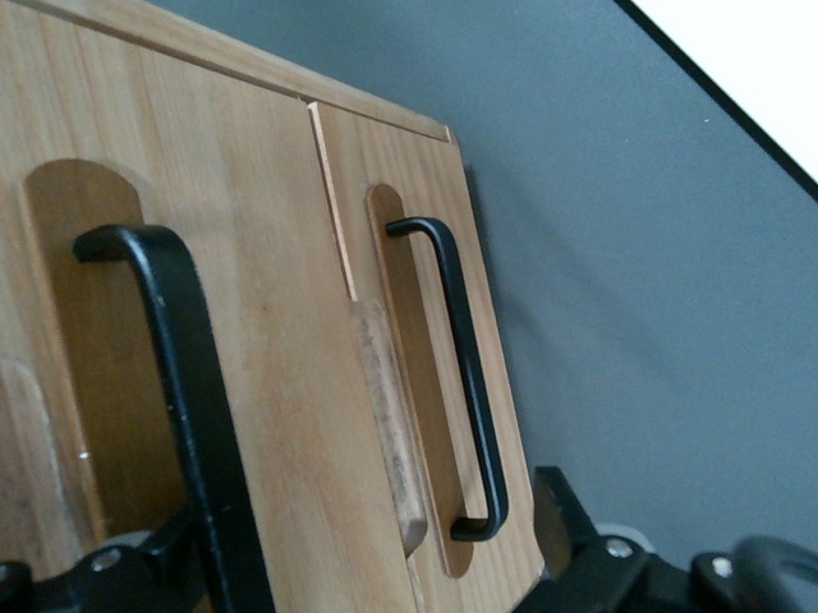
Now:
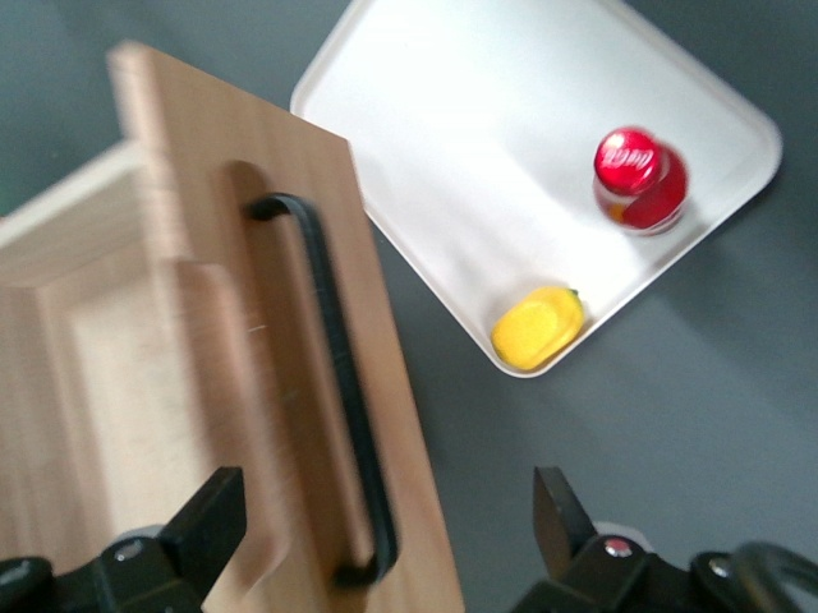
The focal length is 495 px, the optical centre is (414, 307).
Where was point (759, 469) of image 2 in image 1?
out of view
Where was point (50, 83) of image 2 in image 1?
out of view
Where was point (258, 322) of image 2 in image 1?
moved
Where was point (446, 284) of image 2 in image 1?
out of view
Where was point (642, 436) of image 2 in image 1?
out of view
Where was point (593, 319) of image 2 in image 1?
out of view
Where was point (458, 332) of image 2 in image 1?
out of view
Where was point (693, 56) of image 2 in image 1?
out of view
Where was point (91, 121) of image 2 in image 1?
out of view
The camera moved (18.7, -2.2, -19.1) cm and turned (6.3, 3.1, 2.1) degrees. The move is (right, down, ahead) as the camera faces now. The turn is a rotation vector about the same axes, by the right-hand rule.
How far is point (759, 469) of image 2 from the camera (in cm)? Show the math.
In image 1: out of view, so can't triangulate
Depth: about 36.7 cm
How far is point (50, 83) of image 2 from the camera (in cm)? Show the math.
In image 1: out of view, so can't triangulate
Depth: about 72.5 cm
